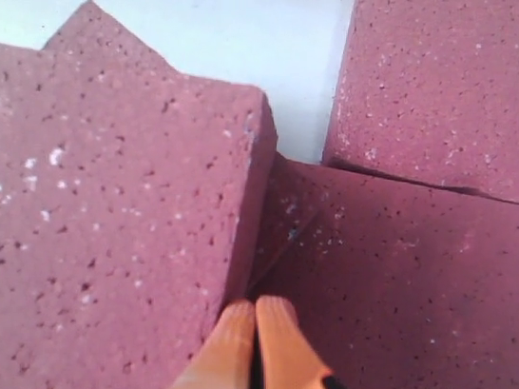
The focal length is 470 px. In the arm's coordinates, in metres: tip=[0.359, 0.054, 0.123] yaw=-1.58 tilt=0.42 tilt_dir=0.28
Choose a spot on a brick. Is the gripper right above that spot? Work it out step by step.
Brick: at (112, 183)
Where the gripper would land: (280, 287)
Error right in the picture ≈ -0.040 m
Error up in the picture ≈ 0.039 m
Picture right, in the arm's axes = (cos(yaw), sin(yaw)) = (cos(-1.58), sin(-1.58)) = (-0.009, -1.000)
Picture up, in the arm's axes = (-sin(yaw), cos(yaw)) = (1.000, -0.009)
Move = error right × picture right + error up × picture up = -0.040 × (-0.009, -1.000) + 0.039 × (1.000, -0.009) = (0.039, 0.040) m
New position = tip + move = (0.359, 0.054) + (0.039, 0.040) = (0.398, 0.094) m
Length of the move = √(0.039² + 0.040²) = 0.056 m
Lined up (within 0.02 m)? 0.056 ≥ 0.02, so no
